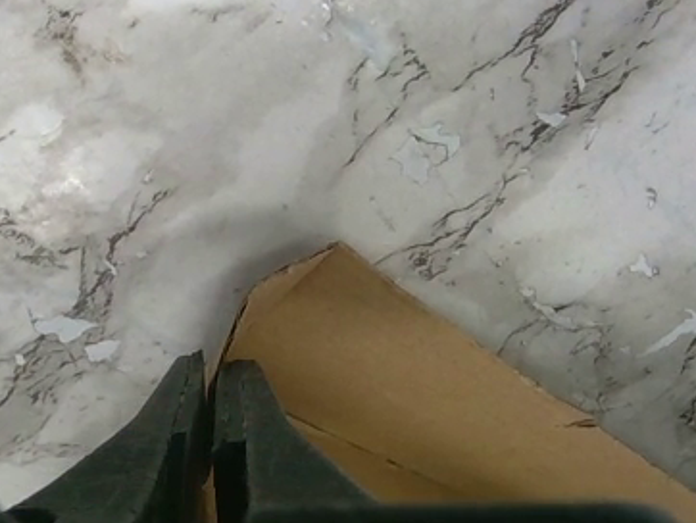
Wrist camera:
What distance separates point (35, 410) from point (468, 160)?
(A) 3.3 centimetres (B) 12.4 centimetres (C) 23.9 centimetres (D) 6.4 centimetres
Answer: (B) 12.4 centimetres
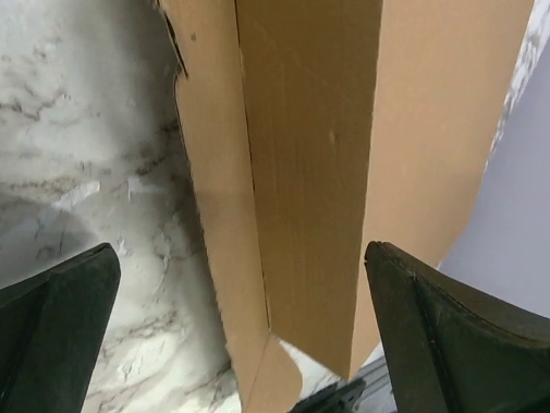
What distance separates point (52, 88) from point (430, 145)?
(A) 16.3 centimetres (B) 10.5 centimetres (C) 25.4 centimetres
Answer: (A) 16.3 centimetres
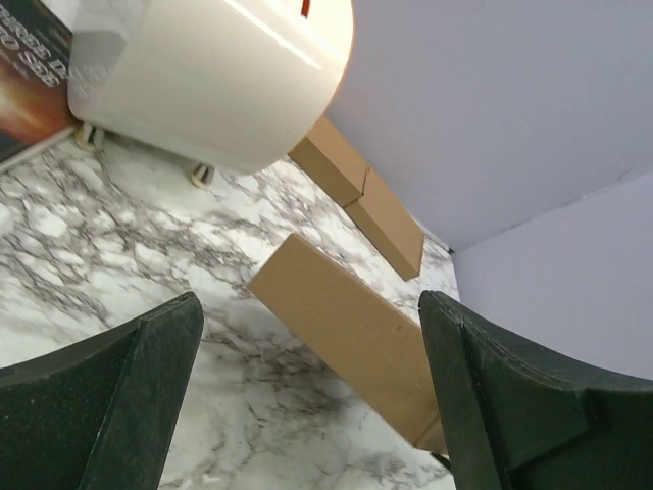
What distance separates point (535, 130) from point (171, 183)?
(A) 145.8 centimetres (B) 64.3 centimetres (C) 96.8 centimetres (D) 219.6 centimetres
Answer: (B) 64.3 centimetres
